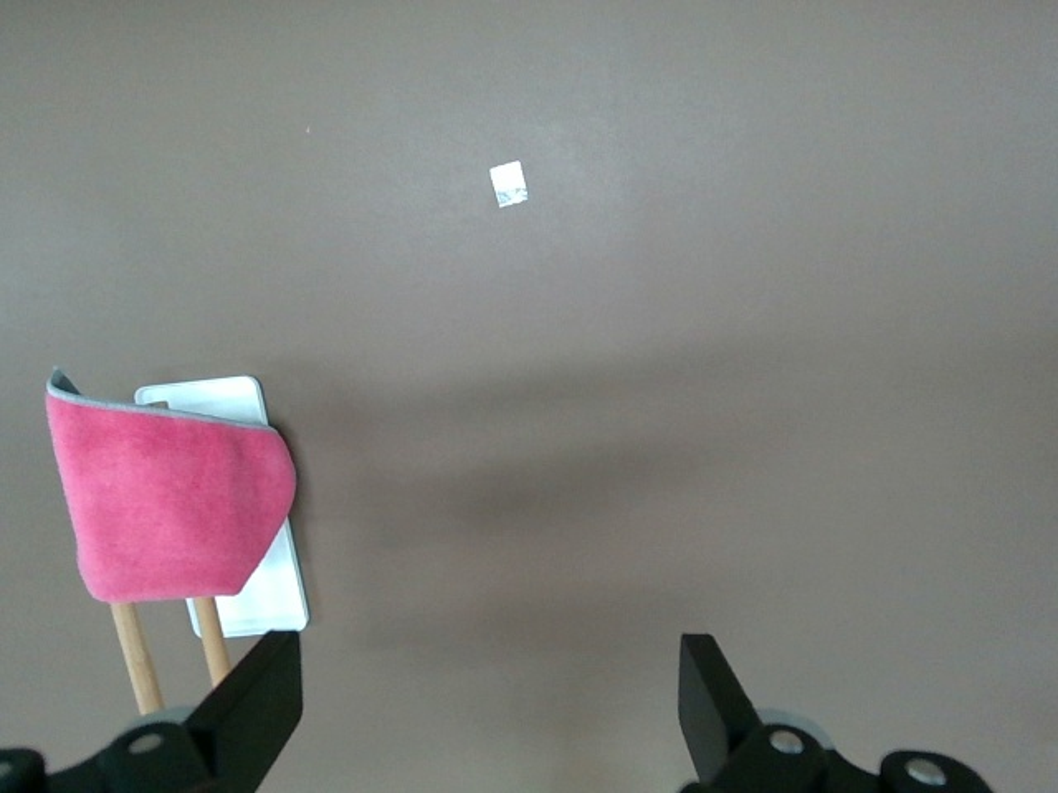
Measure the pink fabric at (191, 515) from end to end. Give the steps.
Real size ≈ 14.8 cm
Endpoints: (63, 482), (273, 536)
Size in the image = √((273 - 63)² + (536 - 482)²) = 217 px
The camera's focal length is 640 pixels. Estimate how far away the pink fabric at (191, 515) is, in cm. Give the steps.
Distance from the camera = focal length × real size / size in the image = 640 × 14.8 / 217 = 43.6 cm
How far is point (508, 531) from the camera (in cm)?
57.0
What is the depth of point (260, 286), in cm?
52.6
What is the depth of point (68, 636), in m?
0.60
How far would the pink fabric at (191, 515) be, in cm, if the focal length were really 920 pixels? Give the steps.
Distance from the camera = focal length × real size / size in the image = 920 × 14.8 / 217 = 62.7 cm
